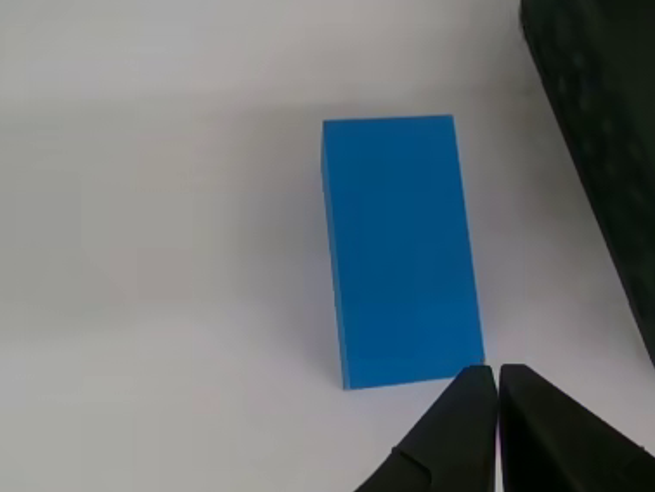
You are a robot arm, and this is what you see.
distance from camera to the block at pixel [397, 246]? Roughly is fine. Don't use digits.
twenty centimetres
